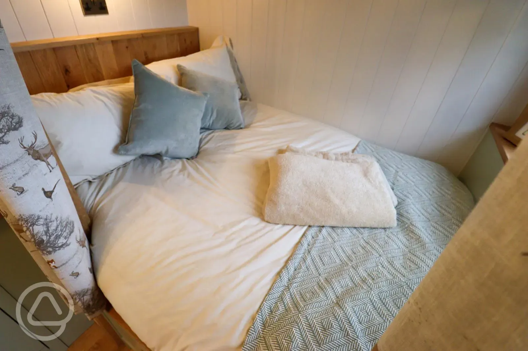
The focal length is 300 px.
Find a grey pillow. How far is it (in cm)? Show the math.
Pixel: (163, 117)
Edges: (137, 60), (175, 157)
Size in pixels = √((175 − 137)² + (157 − 60)²) = 104 px
Physical size ≈ 46.5 cm
Distance = focal length × physical size / size in pixels = 300 × 46.5 / 104 = 134.1 cm
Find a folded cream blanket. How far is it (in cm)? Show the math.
Pixel: (328, 191)
Edges: (270, 184), (391, 198)
Size in pixels = √((391 − 270)² + (198 − 184)²) = 122 px
Physical size ≈ 48.4 cm
Distance = focal length × physical size / size in pixels = 300 × 48.4 / 122 = 119.0 cm
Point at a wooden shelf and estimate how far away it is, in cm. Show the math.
Pixel: (502, 141)
Edges: (495, 122), (509, 158)
Size in pixels = √((509 − 495)² + (158 − 122)²) = 39 px
Physical size ≈ 16.8 cm
Distance = focal length × physical size / size in pixels = 300 × 16.8 / 39 = 129.2 cm
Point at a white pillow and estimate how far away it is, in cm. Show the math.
Pixel: (87, 127)
Edges: (86, 88), (90, 179)
Size in pixels = √((90 − 86)² + (179 − 88)²) = 91 px
Physical size ≈ 37.2 cm
Distance = focal length × physical size / size in pixels = 300 × 37.2 / 91 = 122.6 cm
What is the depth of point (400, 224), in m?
1.19
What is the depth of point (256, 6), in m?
1.84
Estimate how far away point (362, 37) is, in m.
1.60
